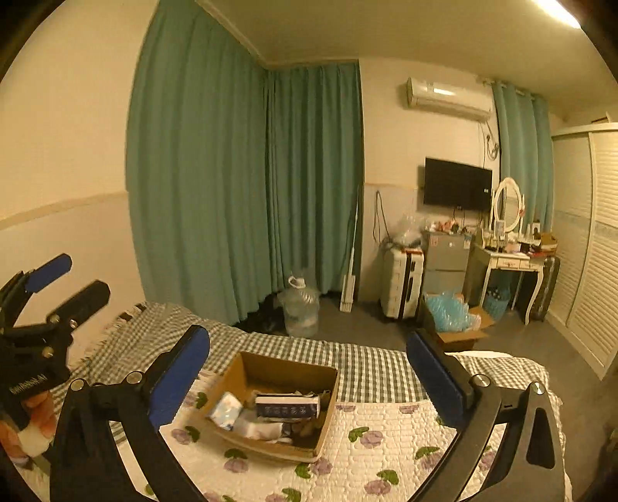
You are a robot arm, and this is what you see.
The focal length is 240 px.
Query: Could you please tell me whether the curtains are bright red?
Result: No, they are not.
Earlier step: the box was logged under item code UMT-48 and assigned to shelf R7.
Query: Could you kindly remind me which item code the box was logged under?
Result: The box was logged under item code UMT-48.
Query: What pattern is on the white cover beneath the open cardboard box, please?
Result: Purple flowers with green leaves
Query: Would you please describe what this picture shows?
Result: A bedroom seen from a gripper's camera, with an open cardboard box of items on a bed and curtains, a television, a suitcase and a dressing table in the background.
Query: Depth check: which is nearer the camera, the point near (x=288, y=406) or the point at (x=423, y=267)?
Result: The point near (x=288, y=406)
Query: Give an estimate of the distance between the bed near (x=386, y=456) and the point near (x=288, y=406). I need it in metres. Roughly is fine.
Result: 0.22 meters
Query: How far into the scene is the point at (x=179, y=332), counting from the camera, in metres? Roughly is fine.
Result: 0.66 meters
